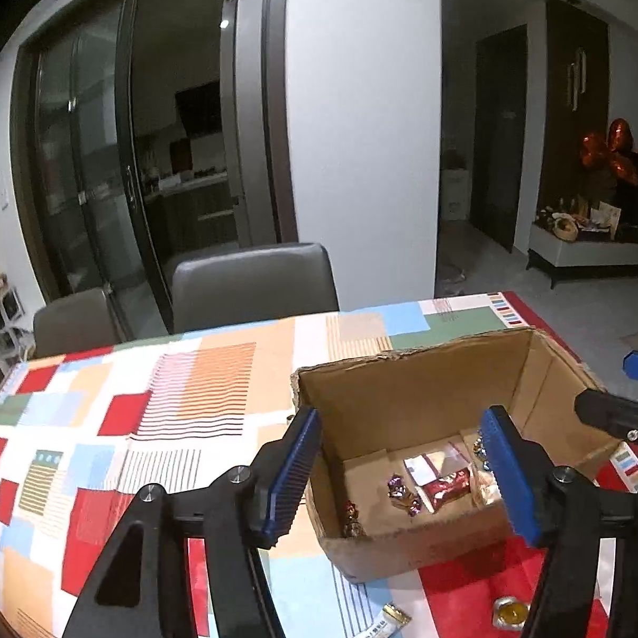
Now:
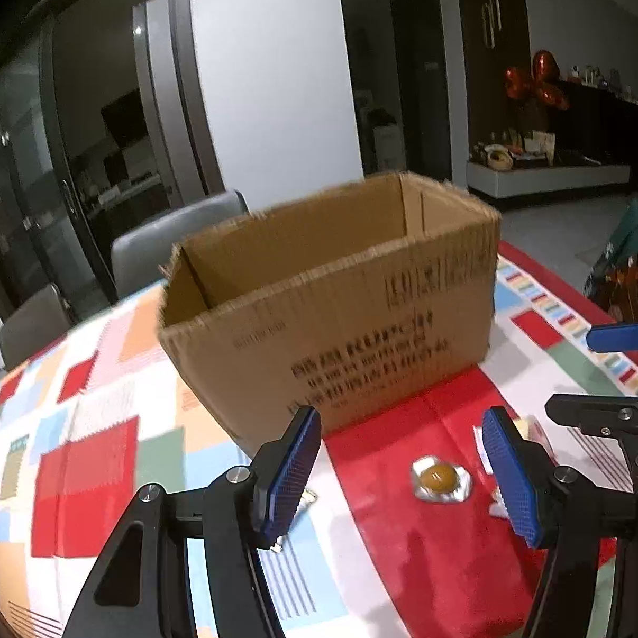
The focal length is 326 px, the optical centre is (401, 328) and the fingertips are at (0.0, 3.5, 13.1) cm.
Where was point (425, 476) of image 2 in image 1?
[503, 610]
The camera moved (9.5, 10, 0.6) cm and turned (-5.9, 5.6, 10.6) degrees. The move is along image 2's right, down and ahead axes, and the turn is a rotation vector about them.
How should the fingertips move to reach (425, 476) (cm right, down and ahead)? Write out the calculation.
In image 1: (503, 610)
Lens distortion: too large to triangulate
Depth ~ 21.8 cm
Right of the camera ~ 1.7 cm
Down from the camera ~ 10.7 cm
Offset = (right, down, depth) - fingertips = (1.7, 10.7, 21.8) - (0.0, 3.5, 13.1) = (1.7, 7.2, 8.7) cm
Between the fingers? no
